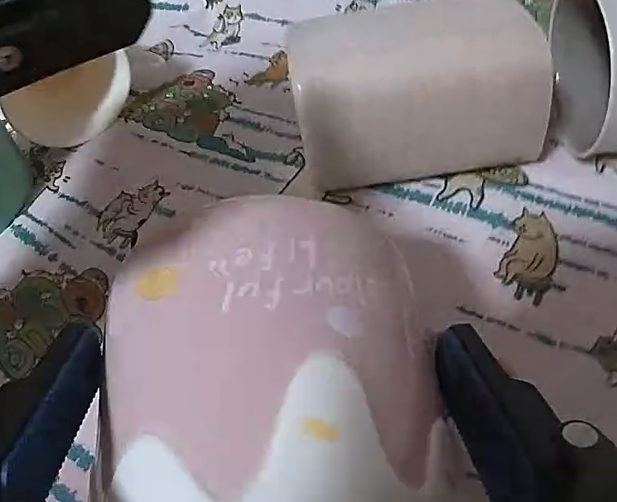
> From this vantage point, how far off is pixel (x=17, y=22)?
0.077 metres
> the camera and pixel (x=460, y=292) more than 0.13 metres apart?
yes
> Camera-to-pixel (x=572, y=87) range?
0.220 metres
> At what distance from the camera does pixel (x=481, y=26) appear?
0.176 metres
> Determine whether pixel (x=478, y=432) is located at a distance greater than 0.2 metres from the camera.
no
